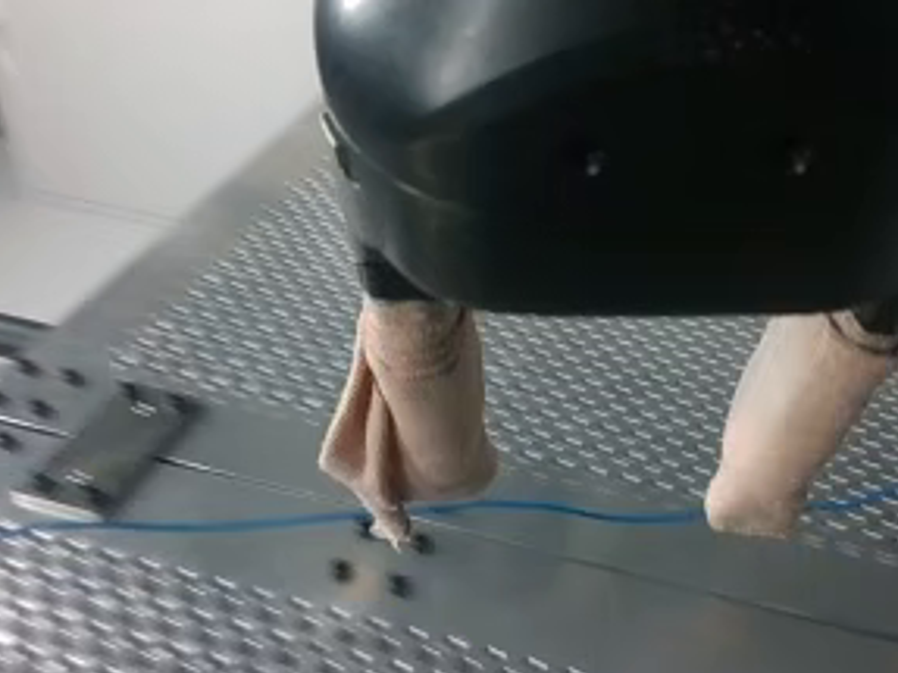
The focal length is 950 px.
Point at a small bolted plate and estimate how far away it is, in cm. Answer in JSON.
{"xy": [79, 486], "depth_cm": 50.1}
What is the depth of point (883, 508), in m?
0.556
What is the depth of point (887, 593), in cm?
50.8
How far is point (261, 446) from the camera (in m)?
0.546
